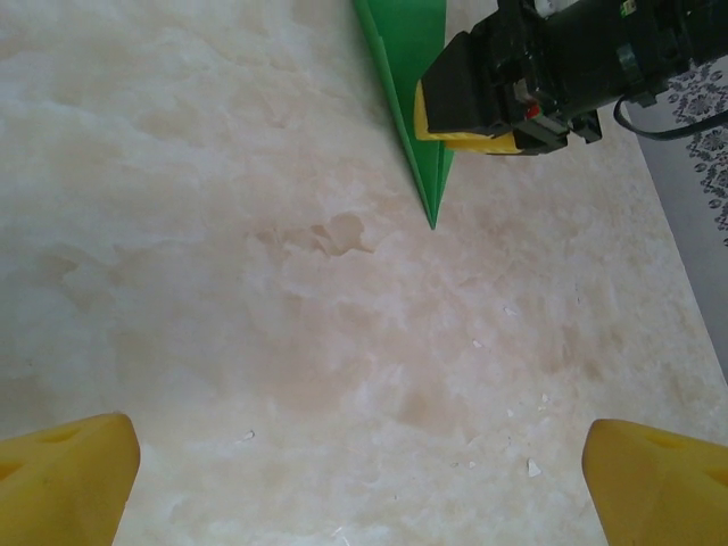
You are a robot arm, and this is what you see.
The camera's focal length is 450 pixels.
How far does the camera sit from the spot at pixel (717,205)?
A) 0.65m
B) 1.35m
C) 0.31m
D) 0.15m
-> A) 0.65m
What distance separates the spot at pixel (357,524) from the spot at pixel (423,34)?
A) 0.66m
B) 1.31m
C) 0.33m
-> C) 0.33m
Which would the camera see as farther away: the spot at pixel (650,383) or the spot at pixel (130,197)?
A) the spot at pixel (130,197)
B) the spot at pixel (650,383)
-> B) the spot at pixel (650,383)
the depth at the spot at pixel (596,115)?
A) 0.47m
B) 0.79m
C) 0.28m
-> C) 0.28m
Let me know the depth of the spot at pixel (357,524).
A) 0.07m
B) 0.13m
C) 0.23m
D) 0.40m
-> C) 0.23m
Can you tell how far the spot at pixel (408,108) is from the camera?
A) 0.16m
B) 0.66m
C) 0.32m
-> C) 0.32m
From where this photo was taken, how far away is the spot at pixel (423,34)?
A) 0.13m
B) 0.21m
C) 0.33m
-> C) 0.33m
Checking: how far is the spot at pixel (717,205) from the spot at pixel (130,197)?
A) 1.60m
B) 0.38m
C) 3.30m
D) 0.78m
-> D) 0.78m
